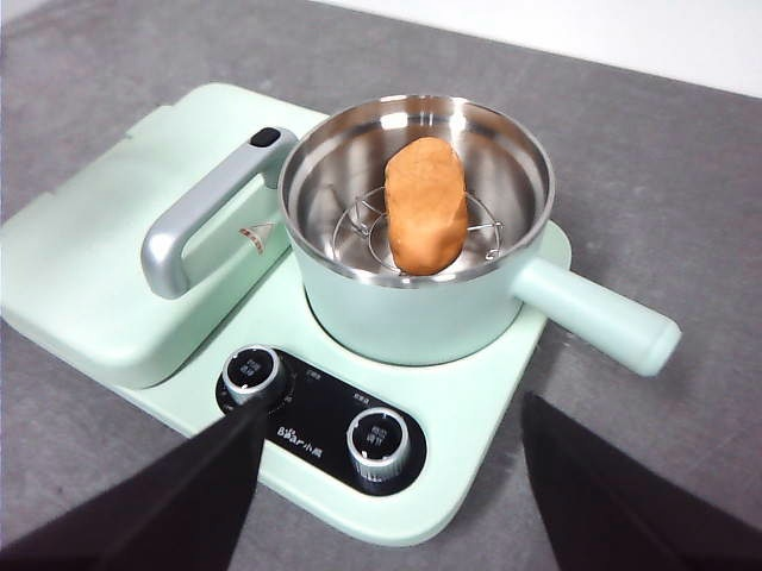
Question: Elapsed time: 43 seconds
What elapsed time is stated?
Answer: The stated elapsed time is 43 seconds.

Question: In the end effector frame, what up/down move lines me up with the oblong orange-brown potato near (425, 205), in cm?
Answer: Up 0.5 centimeters

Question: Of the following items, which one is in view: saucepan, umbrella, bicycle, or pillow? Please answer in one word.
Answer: Saucepan

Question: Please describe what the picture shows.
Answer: The picture shows a pale green countertop cooking appliance on a grey surface, with an oblong orange-brown item resting on a wire rack inside its metal-lined pot.

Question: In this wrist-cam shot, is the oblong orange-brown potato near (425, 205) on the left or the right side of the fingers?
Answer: Right

